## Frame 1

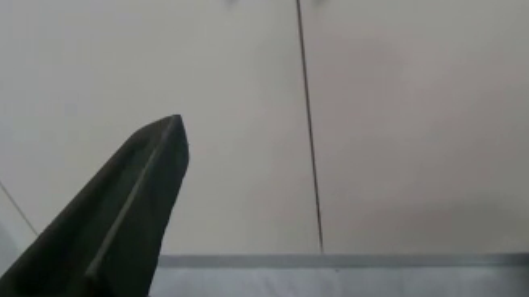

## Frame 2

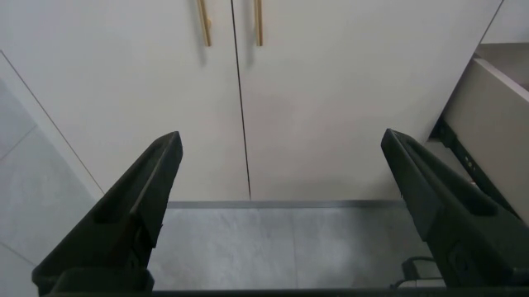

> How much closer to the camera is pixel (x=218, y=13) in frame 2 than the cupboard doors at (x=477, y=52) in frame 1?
74 millimeters
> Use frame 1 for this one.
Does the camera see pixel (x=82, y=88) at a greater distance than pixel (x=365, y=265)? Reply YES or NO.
NO
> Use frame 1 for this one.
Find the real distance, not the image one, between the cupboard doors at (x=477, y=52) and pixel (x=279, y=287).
471 millimeters
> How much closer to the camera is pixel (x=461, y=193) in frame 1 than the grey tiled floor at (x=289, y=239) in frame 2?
138 millimeters
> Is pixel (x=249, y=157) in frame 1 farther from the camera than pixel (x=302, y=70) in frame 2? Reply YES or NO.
YES
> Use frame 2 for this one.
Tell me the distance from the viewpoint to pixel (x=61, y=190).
547 millimeters
